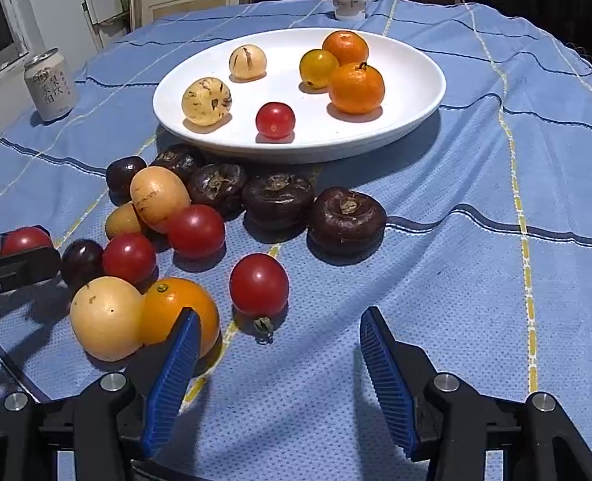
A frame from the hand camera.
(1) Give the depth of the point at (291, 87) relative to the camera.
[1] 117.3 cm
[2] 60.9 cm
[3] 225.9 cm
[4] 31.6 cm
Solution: 4
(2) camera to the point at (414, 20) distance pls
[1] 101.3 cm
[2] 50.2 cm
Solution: 2
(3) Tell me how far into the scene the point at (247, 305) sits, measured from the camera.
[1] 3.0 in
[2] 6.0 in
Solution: 2
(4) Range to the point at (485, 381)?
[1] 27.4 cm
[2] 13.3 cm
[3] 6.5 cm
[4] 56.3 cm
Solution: 2
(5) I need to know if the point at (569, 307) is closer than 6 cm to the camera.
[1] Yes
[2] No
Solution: 2
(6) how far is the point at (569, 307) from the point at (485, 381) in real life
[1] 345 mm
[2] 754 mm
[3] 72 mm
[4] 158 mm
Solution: 3
